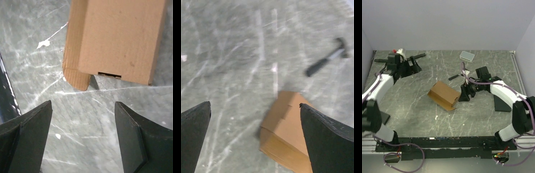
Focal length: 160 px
Tell me the sideways offset of the box at <288, 131> relative to the end effector. Tell me briefly.
Just about 2.2 inches to the right.
how far in front of the tool tip is the box at <288, 131>, along the approach
Answer in a sentence.
That'd be 1.6 inches.
